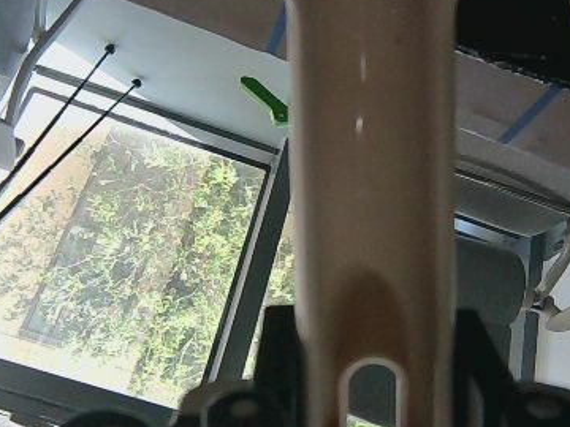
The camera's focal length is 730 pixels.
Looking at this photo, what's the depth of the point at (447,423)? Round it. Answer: 14 centimetres
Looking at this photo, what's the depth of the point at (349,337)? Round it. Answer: 14 centimetres
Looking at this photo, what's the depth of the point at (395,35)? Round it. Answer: 13 centimetres
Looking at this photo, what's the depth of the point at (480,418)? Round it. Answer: 12 centimetres
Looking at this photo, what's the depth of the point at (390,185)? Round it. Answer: 13 centimetres
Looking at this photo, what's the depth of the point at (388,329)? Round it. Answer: 14 centimetres
